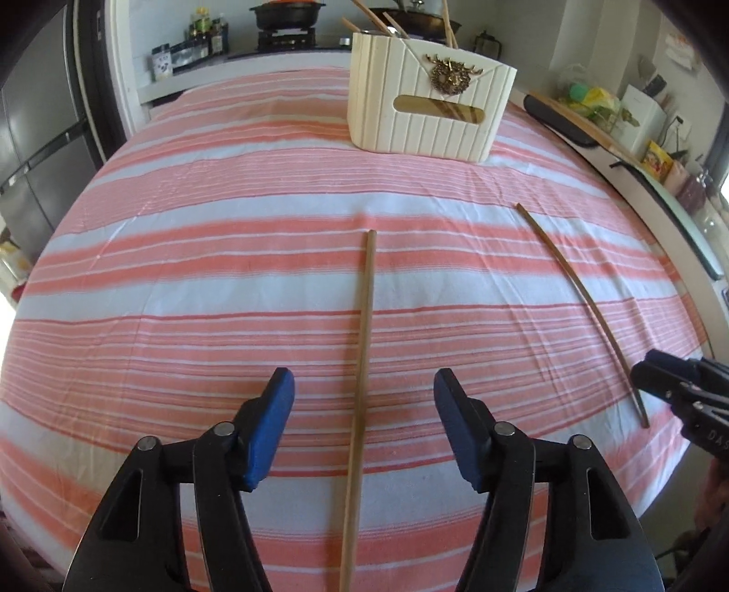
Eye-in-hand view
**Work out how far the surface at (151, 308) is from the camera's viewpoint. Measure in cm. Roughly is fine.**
About 14 cm from the camera.

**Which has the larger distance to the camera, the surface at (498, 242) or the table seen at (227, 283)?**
Probably the surface at (498, 242).

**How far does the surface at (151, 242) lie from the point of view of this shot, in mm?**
Maybe 167 mm.

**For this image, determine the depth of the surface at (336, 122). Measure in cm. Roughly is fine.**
Around 29 cm.

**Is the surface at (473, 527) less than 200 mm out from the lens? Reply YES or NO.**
YES

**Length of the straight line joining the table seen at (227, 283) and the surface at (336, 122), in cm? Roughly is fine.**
Best guess: 26 cm.

